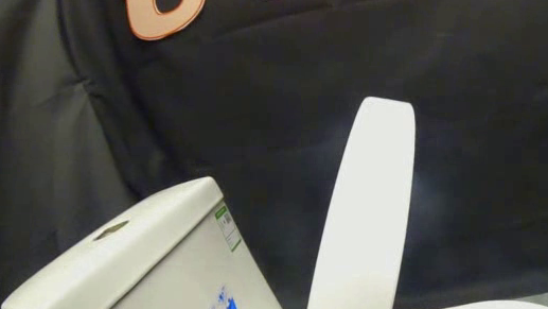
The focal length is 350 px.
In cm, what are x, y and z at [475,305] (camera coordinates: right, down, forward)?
(32.5, 28.8, 45.5)

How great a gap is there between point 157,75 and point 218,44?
0.786 feet

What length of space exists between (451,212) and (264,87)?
0.690 metres

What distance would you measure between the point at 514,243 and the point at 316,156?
2.355 ft

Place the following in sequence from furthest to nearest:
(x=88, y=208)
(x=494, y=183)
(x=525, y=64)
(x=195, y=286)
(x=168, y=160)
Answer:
1. (x=168, y=160)
2. (x=88, y=208)
3. (x=494, y=183)
4. (x=525, y=64)
5. (x=195, y=286)

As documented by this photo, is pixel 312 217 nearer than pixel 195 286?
No

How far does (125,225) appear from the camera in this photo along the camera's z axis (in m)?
0.376

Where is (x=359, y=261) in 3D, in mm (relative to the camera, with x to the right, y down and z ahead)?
(34, 51, 134)

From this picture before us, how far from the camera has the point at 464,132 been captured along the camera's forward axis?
2.780ft

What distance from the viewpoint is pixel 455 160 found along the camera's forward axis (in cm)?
87.5

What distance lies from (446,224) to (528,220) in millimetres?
279

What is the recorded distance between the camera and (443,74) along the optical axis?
2.713 feet

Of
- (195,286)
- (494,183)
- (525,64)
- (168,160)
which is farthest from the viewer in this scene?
(168,160)

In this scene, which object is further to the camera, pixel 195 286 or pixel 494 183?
pixel 494 183

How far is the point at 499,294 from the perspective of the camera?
908 millimetres

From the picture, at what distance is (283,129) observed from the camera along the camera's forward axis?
0.993 m

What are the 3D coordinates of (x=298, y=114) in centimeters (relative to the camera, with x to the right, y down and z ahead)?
(6.4, -12.9, 96.8)

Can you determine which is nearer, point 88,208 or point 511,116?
point 511,116

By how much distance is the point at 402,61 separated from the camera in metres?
0.849

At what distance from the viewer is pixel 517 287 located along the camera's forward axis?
89.5cm

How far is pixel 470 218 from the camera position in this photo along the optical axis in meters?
0.902

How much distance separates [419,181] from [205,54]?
0.760 metres

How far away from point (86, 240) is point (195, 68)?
74.4 centimetres
